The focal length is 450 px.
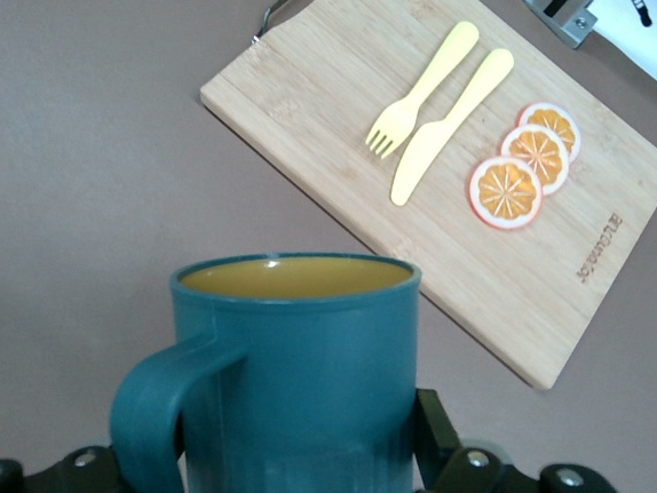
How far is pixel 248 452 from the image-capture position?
0.362 feet

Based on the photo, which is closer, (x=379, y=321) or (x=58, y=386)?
(x=379, y=321)

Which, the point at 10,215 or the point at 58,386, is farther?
the point at 10,215

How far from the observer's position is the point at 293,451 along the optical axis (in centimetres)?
11.0

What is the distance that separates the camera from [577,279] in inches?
13.18

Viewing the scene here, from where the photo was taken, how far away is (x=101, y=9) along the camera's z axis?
0.337 meters

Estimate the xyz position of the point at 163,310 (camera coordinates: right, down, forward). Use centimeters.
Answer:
(-10.8, 4.2, 28.9)

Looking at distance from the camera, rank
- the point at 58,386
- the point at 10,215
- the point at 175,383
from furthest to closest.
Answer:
the point at 10,215 > the point at 58,386 > the point at 175,383

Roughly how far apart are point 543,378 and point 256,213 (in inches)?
9.20

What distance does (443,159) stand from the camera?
0.339m

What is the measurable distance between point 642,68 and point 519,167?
22.0 centimetres

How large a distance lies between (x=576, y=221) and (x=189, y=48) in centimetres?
33.0

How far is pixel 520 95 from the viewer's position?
0.368 meters

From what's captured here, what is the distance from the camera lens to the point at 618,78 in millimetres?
415

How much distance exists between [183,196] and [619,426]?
1.188 feet

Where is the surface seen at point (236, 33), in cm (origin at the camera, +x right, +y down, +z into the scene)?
(-7.4, -17.0, 35.3)

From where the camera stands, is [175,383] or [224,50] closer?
[175,383]

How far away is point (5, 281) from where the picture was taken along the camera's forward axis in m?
0.276

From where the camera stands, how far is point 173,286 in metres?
0.120

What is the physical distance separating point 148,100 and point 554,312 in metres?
0.337

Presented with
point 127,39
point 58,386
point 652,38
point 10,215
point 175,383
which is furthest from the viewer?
point 652,38

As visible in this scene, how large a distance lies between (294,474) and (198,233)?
8.74 inches

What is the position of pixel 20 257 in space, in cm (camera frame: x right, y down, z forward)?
(-19.8, 0.7, 28.1)
